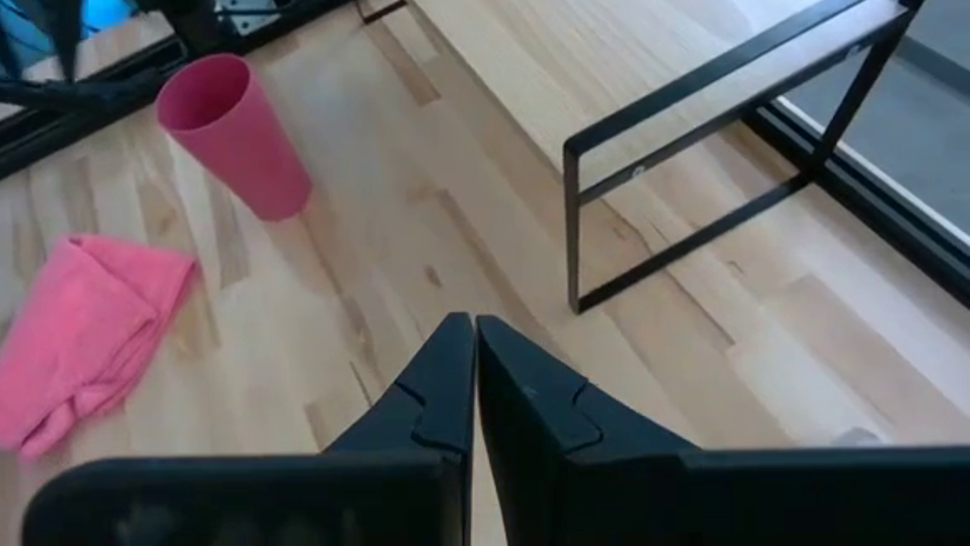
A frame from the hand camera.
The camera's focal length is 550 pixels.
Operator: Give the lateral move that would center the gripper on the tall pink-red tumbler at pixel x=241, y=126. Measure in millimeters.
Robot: 148 millimeters to the left, approximately.
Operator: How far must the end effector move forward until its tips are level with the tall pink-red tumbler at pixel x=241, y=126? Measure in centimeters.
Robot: Estimated 29.5 centimeters.
